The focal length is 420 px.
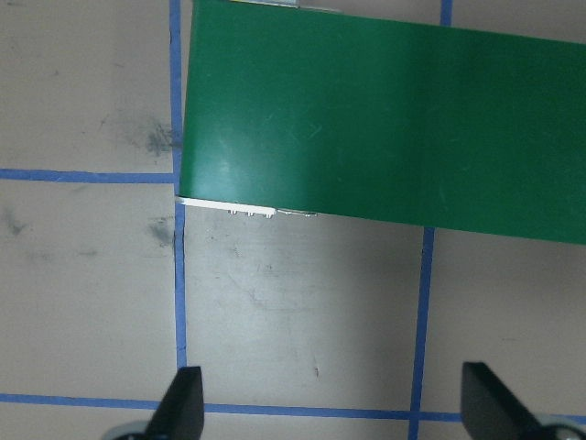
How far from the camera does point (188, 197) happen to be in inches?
13.28

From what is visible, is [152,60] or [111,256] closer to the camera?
[152,60]

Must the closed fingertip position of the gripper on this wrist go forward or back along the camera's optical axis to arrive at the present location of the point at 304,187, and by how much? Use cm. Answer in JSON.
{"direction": "forward", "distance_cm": 17.6}

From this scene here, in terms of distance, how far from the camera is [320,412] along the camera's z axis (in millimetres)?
443

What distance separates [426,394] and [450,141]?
0.863 ft

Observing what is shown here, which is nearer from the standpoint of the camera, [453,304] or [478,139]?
[478,139]

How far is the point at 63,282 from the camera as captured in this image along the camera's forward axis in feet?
1.404

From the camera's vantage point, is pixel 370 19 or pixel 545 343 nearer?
pixel 370 19

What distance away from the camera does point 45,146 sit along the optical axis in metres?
0.407

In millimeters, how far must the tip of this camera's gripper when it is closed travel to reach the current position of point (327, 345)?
280

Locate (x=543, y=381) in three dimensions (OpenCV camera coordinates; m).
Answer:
(0.252, 0.166, 0.432)

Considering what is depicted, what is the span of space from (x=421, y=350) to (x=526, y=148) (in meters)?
0.218

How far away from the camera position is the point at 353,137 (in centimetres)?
33.3

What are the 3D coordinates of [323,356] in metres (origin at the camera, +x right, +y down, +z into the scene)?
(0.027, 0.140, 0.433)

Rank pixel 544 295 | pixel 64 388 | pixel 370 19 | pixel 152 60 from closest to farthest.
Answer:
1. pixel 370 19
2. pixel 152 60
3. pixel 544 295
4. pixel 64 388

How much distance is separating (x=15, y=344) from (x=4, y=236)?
114 mm

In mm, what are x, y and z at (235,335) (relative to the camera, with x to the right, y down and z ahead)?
(-62, 119, 432)

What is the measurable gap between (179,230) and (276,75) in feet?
0.595

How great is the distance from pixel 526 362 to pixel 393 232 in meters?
0.194

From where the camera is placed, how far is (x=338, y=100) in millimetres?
329

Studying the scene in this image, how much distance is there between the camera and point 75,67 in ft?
1.296

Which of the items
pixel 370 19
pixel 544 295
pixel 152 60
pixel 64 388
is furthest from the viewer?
pixel 64 388

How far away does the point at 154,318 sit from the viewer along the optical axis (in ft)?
1.415

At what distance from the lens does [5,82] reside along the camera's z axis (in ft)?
1.309

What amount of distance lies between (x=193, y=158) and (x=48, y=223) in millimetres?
192

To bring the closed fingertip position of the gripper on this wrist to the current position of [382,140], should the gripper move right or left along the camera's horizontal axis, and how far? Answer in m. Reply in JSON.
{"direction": "right", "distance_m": 0.055}

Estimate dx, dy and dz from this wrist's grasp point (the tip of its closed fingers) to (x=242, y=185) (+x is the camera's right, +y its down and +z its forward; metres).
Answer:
(-0.055, -0.085, 0.176)
